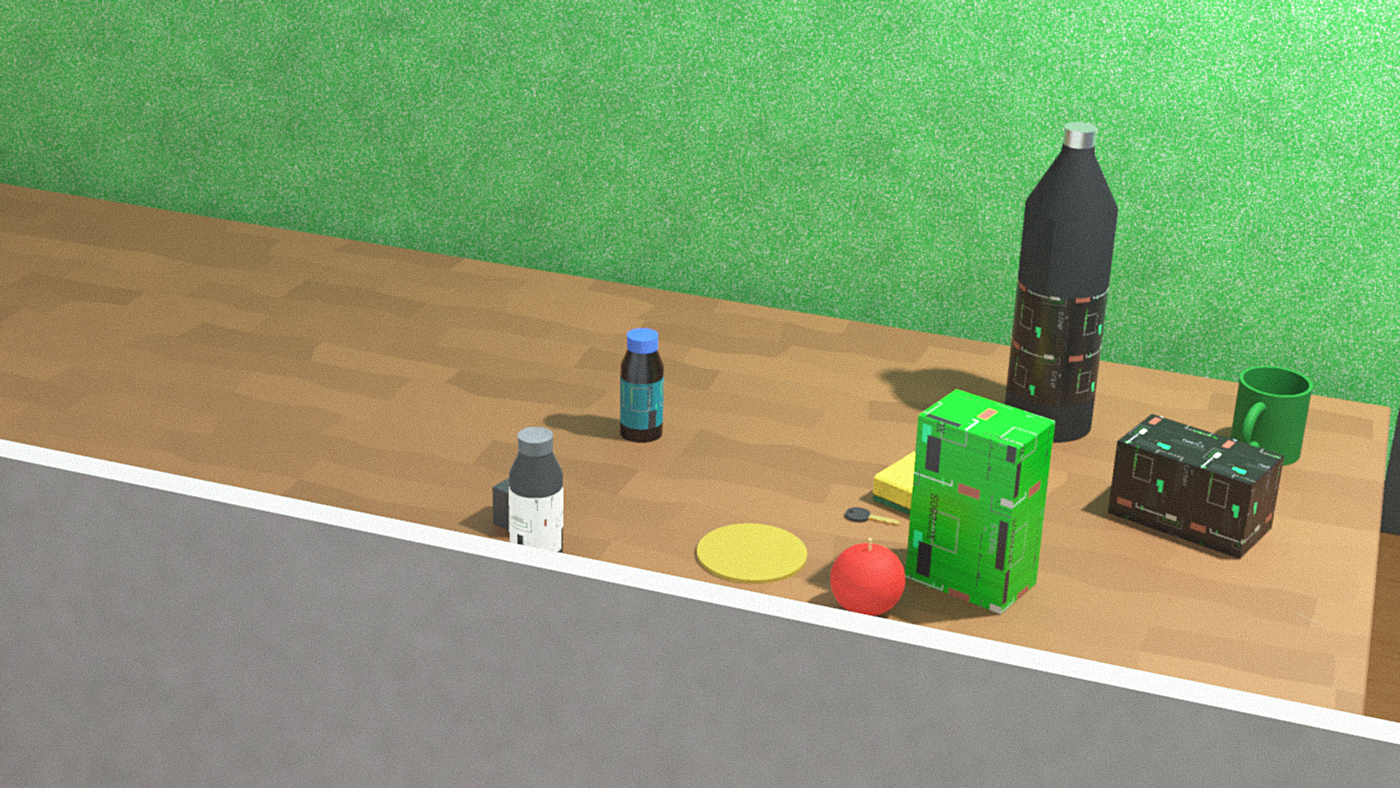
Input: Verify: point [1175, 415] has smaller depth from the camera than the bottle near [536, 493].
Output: no
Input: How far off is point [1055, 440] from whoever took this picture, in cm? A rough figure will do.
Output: 200 cm
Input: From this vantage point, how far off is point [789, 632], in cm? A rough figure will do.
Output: 124 cm
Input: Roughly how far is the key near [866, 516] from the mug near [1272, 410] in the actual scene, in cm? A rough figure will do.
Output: 42 cm
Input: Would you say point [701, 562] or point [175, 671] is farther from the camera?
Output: point [701, 562]
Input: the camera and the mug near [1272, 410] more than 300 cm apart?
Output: no
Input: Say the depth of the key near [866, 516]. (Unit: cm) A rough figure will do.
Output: 186 cm
